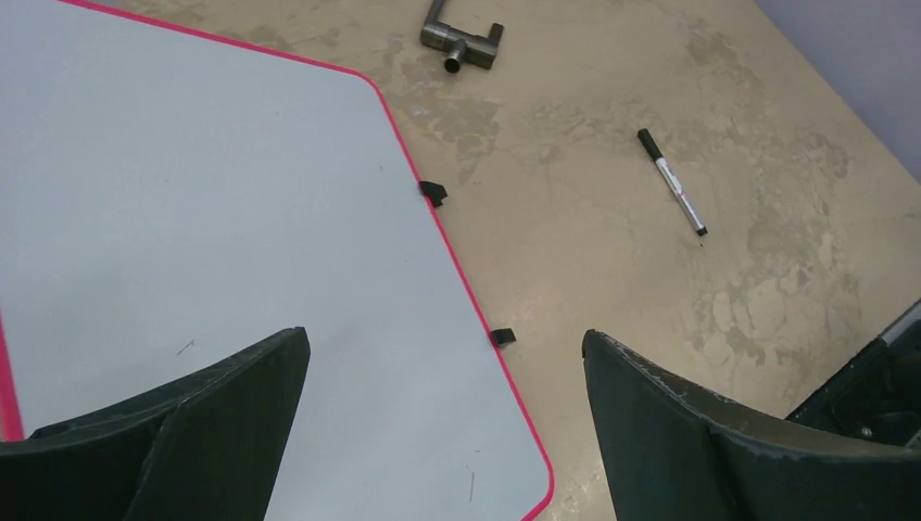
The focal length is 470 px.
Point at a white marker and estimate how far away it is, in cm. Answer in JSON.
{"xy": [644, 135], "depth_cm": 54.2}
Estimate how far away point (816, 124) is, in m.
0.625
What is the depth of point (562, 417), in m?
0.414
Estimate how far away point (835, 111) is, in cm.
64.3
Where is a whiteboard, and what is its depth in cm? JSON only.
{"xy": [215, 212], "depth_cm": 28.4}
